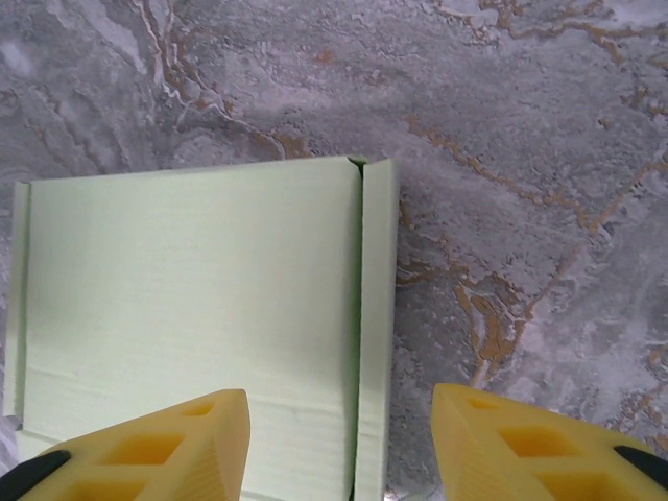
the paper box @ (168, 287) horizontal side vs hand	Left
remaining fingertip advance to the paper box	5.2 cm
